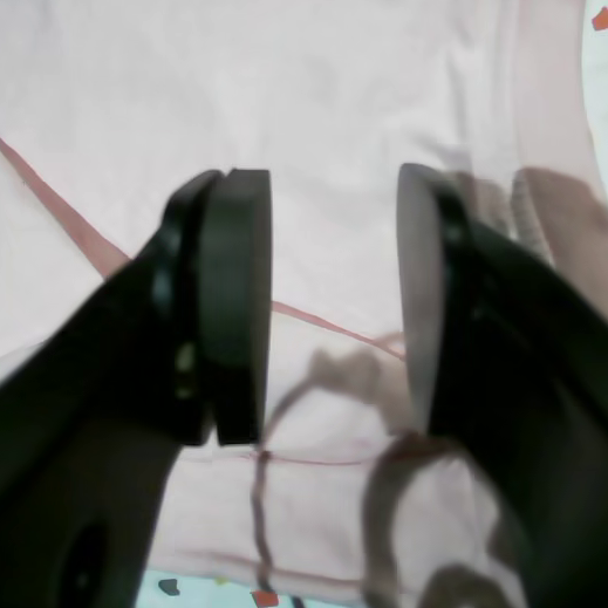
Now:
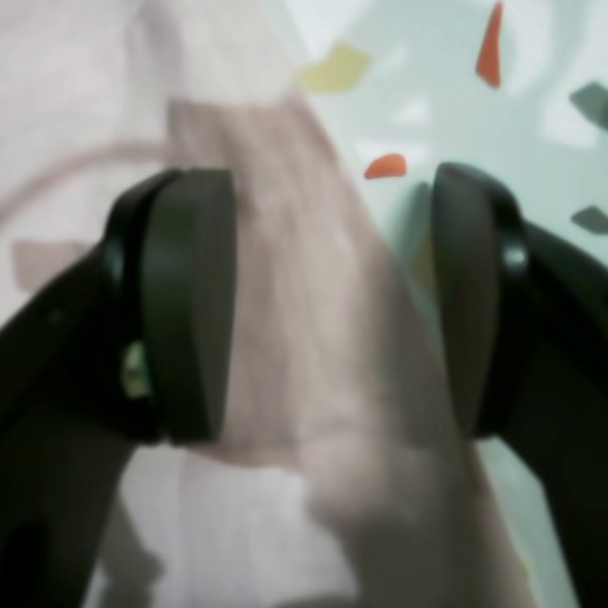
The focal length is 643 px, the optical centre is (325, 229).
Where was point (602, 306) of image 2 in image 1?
on the gripper
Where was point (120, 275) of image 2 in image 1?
on the gripper
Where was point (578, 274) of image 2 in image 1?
on the gripper
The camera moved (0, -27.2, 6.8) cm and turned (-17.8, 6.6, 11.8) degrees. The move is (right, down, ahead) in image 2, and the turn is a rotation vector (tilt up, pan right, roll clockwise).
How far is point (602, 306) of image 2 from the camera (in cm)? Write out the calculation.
In image 1: it moves with the camera, so can't triangulate
Depth by eye ≈ 7.7 cm
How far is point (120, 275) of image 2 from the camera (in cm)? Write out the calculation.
In image 1: it moves with the camera, so can't triangulate
Depth by eye ≈ 8.6 cm
